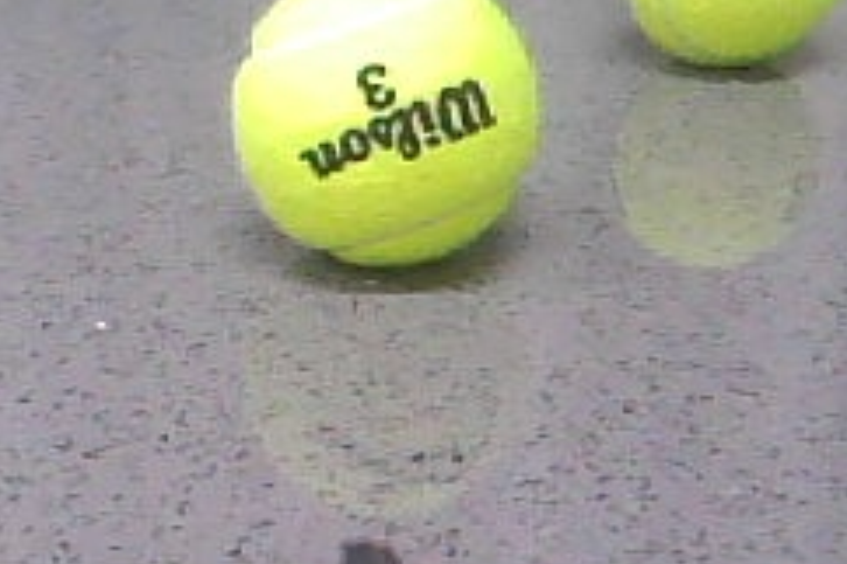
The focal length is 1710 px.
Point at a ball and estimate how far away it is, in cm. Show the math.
Pixel: (386, 85)
Opposite edges: (232, 110), (537, 110)
Size in the image = 537 - 232 = 305 px
Physical size ≈ 6.6 cm
Distance from the camera = focal length · physical size / size in the image = 1710 · 6.6 / 305 = 37.0 cm
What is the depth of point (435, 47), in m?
0.36
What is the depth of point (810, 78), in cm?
51.5
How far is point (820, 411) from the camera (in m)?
0.32
